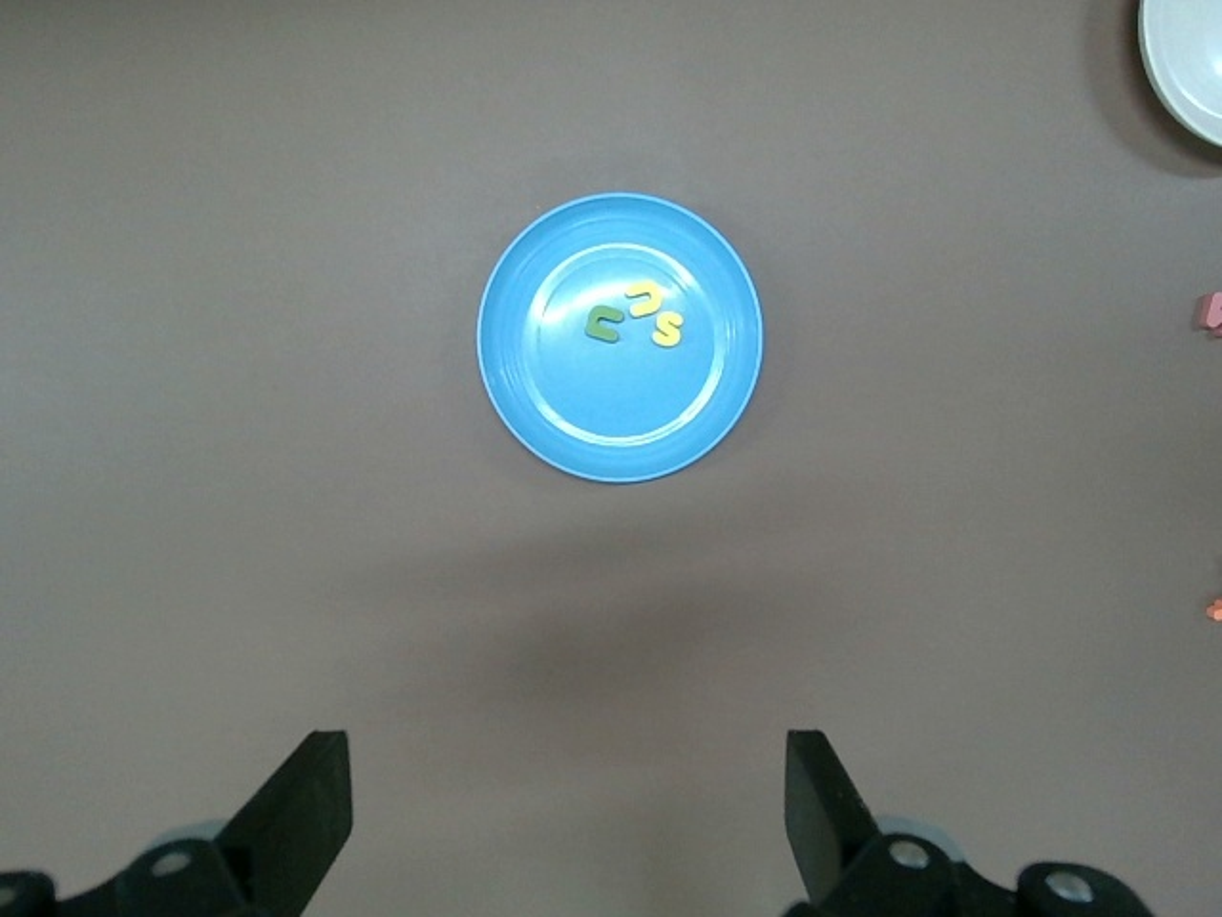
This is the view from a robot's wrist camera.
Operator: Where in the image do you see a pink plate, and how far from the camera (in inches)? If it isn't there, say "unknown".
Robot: unknown
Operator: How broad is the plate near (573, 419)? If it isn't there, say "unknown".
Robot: around 7.8 inches
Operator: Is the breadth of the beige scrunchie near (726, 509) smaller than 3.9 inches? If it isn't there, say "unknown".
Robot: unknown
